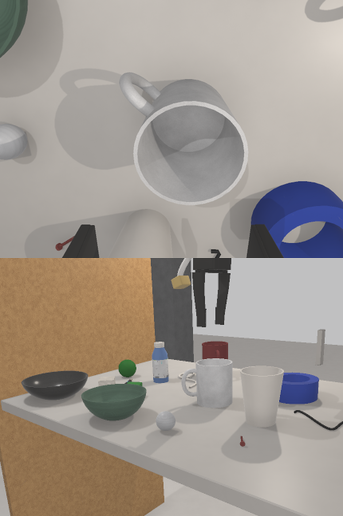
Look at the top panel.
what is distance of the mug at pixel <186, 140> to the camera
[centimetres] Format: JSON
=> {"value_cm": 29.0}
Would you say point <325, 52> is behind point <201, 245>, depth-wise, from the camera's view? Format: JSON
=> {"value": false}
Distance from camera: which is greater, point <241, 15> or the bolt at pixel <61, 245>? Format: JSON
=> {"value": "bolt at pixel <61, 245>"}
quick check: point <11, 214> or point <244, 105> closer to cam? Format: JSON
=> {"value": "point <244, 105>"}
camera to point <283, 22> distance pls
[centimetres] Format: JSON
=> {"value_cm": 24.8}
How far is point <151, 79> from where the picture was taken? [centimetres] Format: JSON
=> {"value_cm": 27.3}
